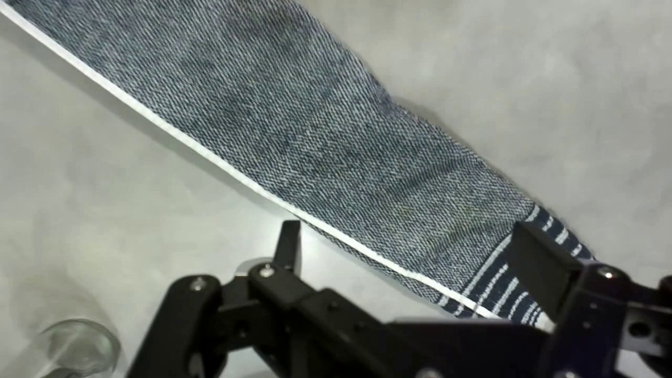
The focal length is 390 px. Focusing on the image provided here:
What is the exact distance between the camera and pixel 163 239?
0.378 meters

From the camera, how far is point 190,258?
1.264 ft

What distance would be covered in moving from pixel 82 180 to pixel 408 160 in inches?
12.00

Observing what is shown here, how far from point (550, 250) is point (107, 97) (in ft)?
1.177

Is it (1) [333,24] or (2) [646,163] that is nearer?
(1) [333,24]

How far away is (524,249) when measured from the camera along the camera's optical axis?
0.149 m

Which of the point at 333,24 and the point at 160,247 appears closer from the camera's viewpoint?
the point at 333,24

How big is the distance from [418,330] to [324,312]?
24mm

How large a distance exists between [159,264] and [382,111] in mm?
265

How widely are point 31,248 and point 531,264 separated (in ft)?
1.415

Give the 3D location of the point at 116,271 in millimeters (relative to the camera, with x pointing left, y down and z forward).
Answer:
(218, 80, 384)

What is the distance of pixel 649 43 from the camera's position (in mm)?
364

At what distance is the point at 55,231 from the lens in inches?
14.49

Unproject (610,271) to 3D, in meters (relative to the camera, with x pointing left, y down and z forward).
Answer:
(-0.082, 0.024, 0.115)

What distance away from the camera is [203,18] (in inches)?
12.65

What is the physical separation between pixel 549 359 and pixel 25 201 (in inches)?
17.12

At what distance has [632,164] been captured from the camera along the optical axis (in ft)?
1.304

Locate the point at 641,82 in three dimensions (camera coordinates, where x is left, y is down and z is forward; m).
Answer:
(-0.296, -0.106, 0.374)

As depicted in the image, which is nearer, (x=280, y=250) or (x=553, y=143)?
(x=280, y=250)

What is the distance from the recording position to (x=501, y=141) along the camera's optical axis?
0.380 metres

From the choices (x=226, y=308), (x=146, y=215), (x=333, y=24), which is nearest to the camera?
(x=226, y=308)

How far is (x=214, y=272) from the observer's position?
1.283 feet

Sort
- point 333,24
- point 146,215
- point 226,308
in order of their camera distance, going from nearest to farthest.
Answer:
point 226,308 < point 333,24 < point 146,215
